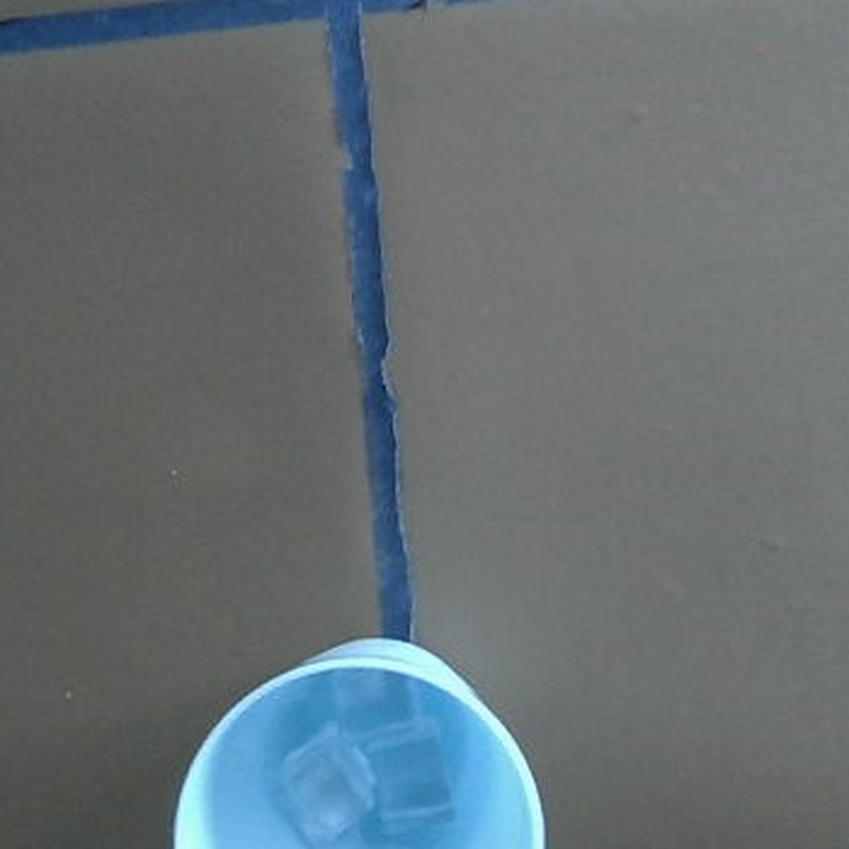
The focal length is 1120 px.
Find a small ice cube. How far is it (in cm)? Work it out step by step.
Position in the image: (328, 777)
Endpoints: (296, 750), (355, 824)
Apparent size = √((355 − 296)² + (824 − 750)²) = 95 px
Actual size ≈ 2.7 cm
Depth = focal length × actual size ÷ apparent size = 1120 × 2.7 ÷ 95 = 31.8 cm
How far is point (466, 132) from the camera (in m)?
0.33
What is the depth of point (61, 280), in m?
0.33
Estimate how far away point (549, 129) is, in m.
0.33
